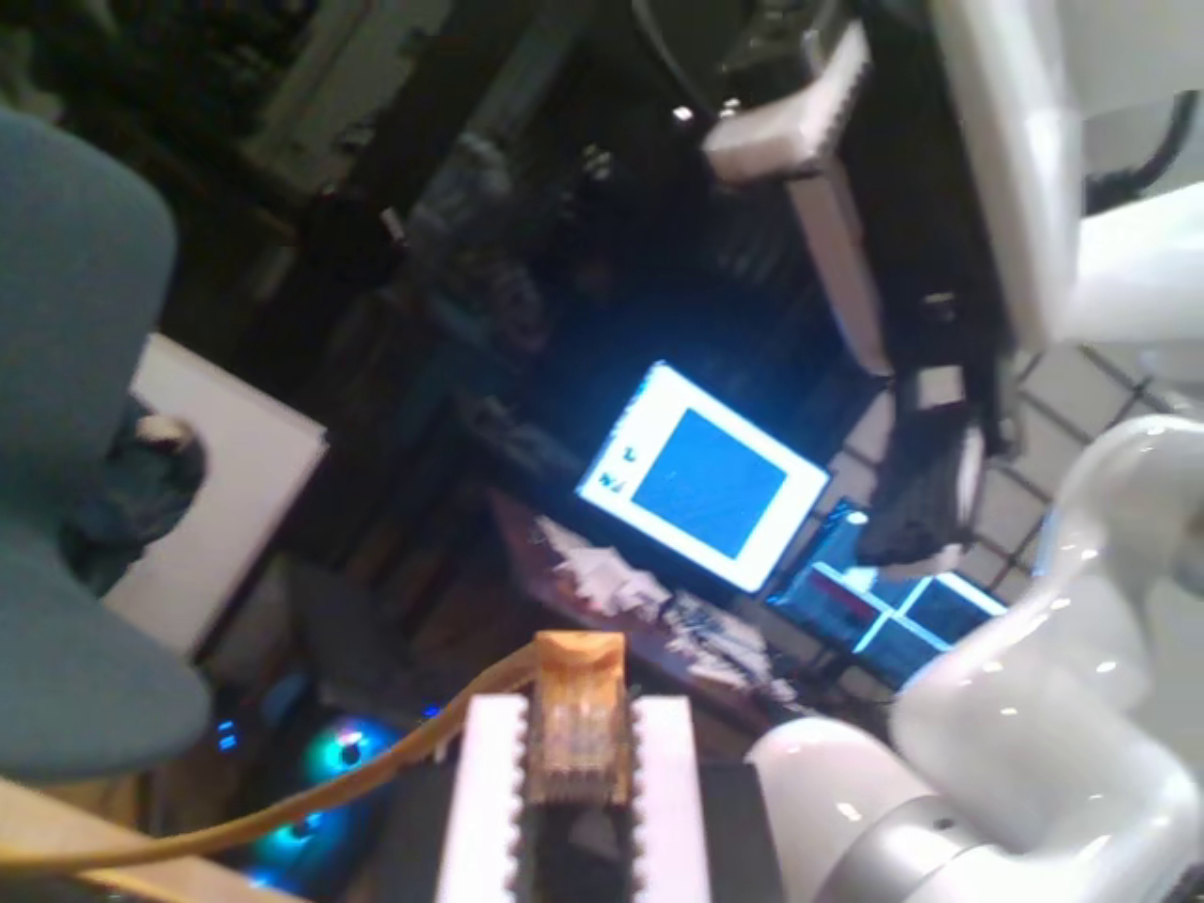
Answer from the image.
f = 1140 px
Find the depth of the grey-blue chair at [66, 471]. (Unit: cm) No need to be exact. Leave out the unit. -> 149
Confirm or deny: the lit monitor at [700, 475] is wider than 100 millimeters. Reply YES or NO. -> YES.
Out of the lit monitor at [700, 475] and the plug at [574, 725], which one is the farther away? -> lit monitor
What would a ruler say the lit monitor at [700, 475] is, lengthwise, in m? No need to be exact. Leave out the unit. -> 0.42
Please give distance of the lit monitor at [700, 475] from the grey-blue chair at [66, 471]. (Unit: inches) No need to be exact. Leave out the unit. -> 46
